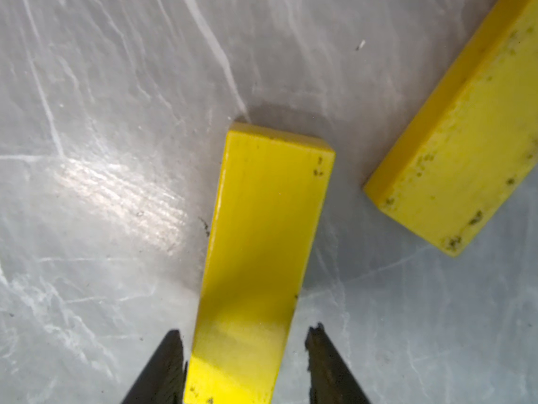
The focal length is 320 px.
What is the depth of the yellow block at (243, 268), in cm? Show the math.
Physical size ≈ 2.9 cm
Edge pixels: (205, 261), (303, 279)
Size in pixels = sqrt((303 - 205)^2 + (279 - 261)^2) = 100 px
Depth = focal length * physical size / size in pixels = 320 * 2.9 / 100 = 9.3 cm
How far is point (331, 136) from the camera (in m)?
0.10
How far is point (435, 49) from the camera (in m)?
0.09
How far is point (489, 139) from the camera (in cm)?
8.3
